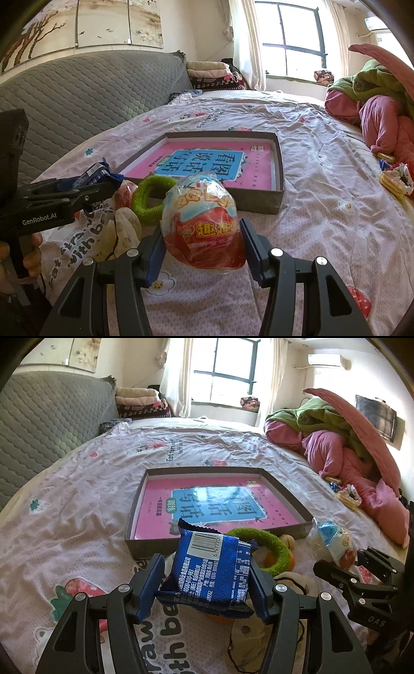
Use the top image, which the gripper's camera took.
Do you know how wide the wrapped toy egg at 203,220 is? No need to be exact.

0.05 m

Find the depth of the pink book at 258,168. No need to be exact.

0.27 m

